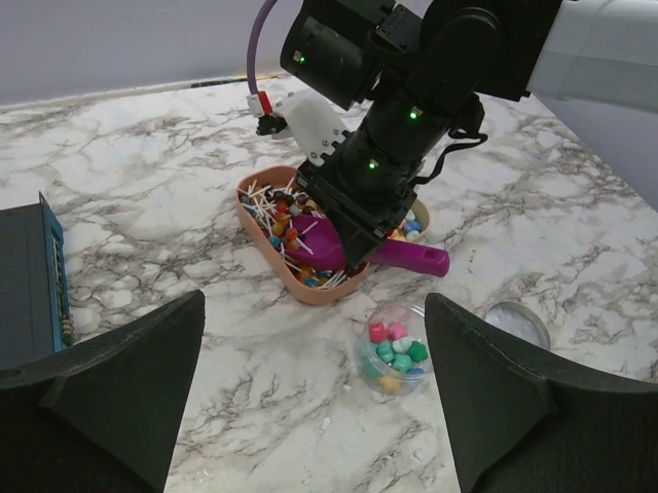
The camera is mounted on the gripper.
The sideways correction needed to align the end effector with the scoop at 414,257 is 8.6 centimetres right.
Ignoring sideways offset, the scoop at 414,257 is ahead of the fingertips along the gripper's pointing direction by 16.2 centimetres.
